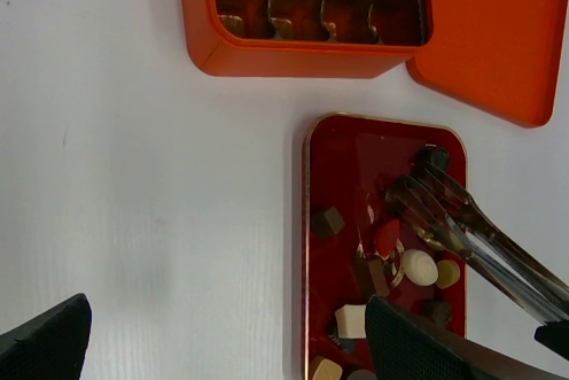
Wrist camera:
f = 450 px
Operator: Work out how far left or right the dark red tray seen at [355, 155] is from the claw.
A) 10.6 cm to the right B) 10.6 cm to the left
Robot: A
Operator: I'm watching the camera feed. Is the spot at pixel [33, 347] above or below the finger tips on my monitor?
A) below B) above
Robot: A
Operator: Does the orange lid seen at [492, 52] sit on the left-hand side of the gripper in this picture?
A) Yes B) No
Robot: B
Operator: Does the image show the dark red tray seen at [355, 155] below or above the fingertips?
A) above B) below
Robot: A
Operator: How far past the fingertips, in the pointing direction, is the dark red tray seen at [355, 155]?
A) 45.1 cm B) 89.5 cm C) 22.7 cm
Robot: C
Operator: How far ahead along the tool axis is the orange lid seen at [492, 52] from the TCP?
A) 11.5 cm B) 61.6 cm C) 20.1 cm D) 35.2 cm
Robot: D
